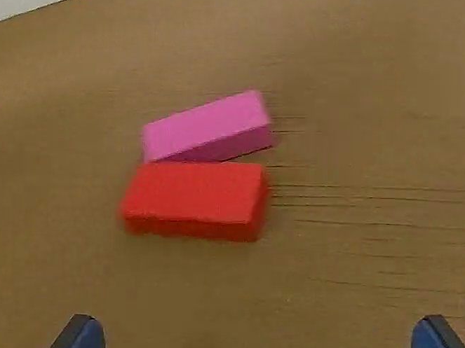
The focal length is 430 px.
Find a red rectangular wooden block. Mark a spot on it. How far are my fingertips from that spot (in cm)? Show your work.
Where the fingertips would meet: pixel (260, 323), depth ≈ 12.9 cm
Red rectangular wooden block: pixel (172, 199), depth ≈ 17.7 cm
Ahead = object depth - fingertip depth = 17.7 - 12.9 = 4.8 cm
Right of the fingertips ≈ -3.6 cm
Down from the fingertips ≈ -3.9 cm
Total distance = sqrt(ahead^2 + right^2 + down^2) = sqrt(4.8^2 + (-3.6)^2 + (-3.9)^2) = 7.2 cm
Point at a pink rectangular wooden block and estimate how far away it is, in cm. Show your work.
Pixel: (223, 129)
Opposite edges: (144, 154), (267, 116)
Size in the image = sqrt((267 - 144)^2 + (154 - 116)^2) = 129 px
Actual size ≈ 6.0 cm
Distance = focal length * actual size / size in the image = 430 * 6.0 / 129 = 20.0 cm
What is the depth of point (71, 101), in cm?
26.7
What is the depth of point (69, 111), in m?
0.26
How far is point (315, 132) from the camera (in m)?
0.20
